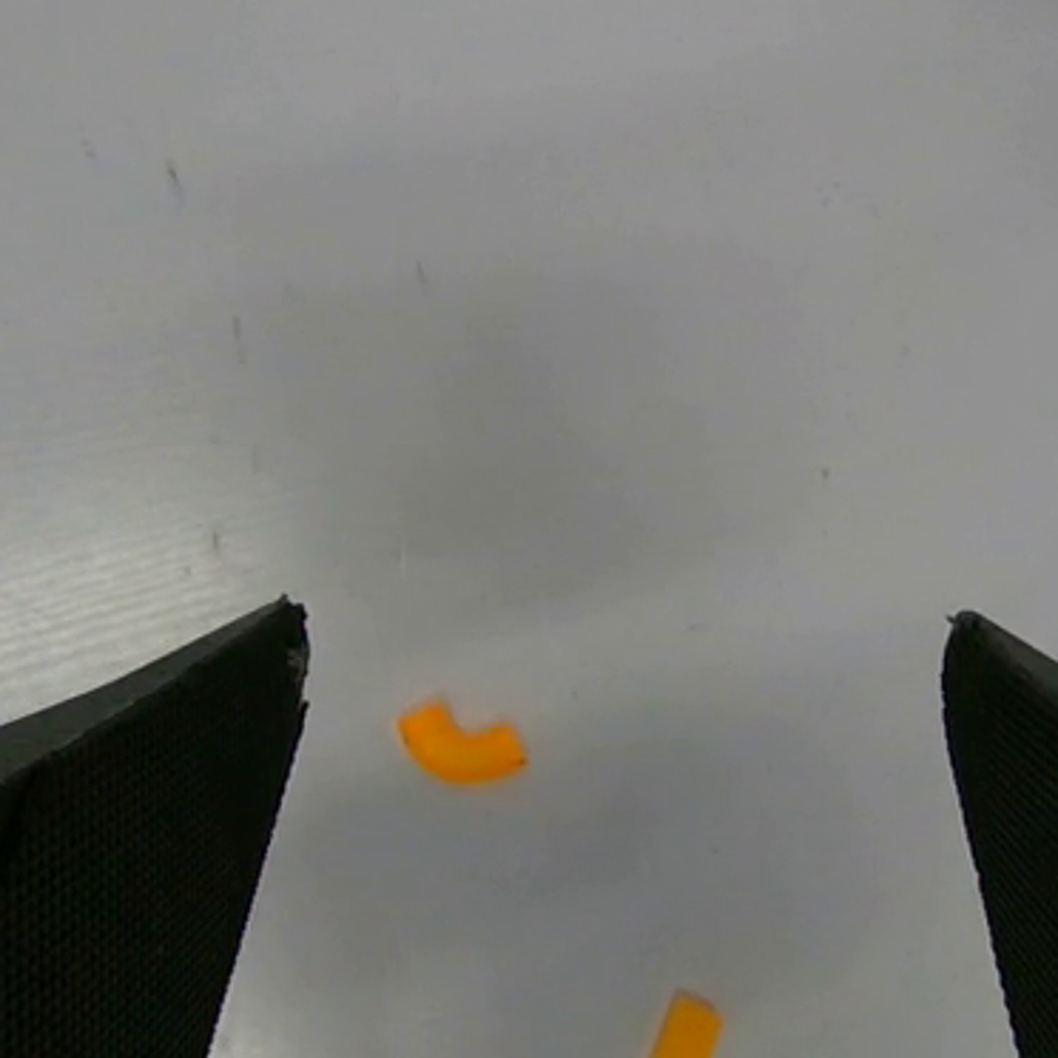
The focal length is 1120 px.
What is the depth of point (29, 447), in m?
0.340
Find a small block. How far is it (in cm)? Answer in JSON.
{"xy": [689, 1028], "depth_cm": 36.7}
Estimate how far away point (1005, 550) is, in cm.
44.0
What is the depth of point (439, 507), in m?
0.375
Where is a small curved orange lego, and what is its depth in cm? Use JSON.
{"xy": [456, 757], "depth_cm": 35.9}
